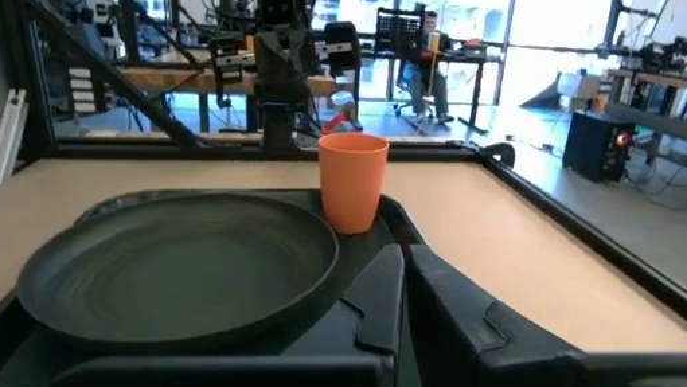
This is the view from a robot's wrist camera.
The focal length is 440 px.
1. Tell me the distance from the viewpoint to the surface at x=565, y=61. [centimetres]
456 centimetres
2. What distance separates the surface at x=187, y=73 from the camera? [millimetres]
1809 millimetres
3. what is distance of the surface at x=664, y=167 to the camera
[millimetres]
3543 millimetres
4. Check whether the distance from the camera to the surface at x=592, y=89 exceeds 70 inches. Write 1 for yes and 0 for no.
1
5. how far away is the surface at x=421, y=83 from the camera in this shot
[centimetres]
406 centimetres
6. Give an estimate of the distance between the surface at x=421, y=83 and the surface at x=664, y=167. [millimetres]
2234 millimetres
